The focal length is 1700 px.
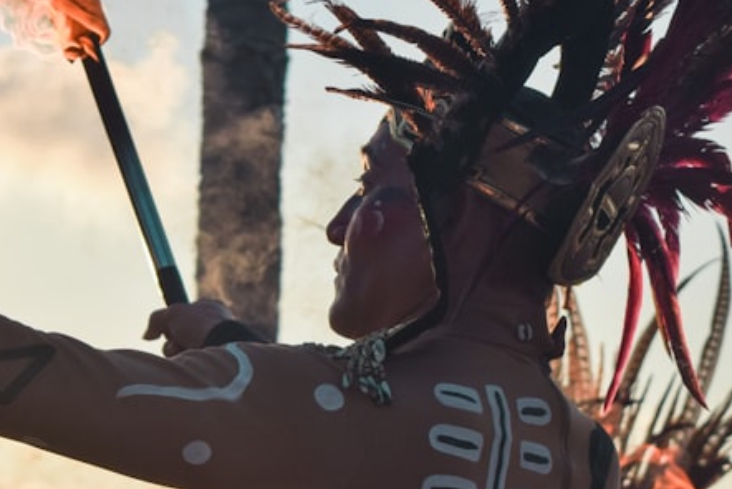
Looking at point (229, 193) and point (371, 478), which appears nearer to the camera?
point (371, 478)

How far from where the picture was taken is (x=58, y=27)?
4190 mm

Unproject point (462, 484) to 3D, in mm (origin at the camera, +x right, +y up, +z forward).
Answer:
(178, -445, 3240)

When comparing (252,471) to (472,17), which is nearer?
(252,471)

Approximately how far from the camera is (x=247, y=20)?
7.62 m

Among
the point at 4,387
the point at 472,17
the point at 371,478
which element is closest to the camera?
the point at 4,387

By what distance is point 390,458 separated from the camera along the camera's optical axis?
314cm

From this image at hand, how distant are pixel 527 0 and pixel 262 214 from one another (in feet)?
12.8

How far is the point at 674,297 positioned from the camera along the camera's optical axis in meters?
4.12

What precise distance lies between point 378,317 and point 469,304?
0.65 ft

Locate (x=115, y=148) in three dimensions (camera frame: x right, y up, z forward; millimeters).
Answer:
(-628, 239, 4236)

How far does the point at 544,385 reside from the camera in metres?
3.59

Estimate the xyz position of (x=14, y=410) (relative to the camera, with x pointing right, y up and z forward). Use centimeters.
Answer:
(-55, -26, 266)

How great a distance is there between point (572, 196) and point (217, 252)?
4003mm

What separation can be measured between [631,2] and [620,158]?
0.50 metres

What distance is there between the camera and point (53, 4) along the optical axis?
419cm

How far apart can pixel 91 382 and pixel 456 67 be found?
4.11ft

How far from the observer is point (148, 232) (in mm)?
4304

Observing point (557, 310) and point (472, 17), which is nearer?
point (472, 17)

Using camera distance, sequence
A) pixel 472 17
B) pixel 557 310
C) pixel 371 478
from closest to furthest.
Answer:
pixel 371 478 < pixel 472 17 < pixel 557 310

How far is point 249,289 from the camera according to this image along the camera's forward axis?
7411mm

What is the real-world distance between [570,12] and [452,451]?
3.21ft

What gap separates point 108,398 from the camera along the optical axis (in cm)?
276
